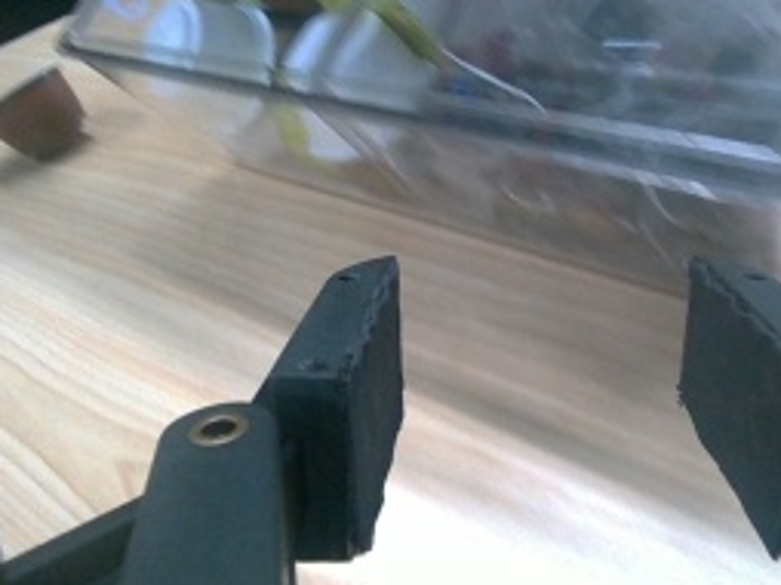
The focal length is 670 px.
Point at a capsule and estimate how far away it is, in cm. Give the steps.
Pixel: (35, 112)
Opposite edges: (4, 142), (74, 98)
Size in pixels = √((74 - 4)² + (142 - 98)²) = 83 px
Real size ≈ 4.1 cm
Depth = focal length × real size / size in pixels = 670 × 4.1 / 83 = 33.1 cm
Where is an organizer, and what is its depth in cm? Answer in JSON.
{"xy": [515, 87], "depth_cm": 17.0}
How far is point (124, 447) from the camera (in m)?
0.200
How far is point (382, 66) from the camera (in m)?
0.214
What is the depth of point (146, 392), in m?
0.216
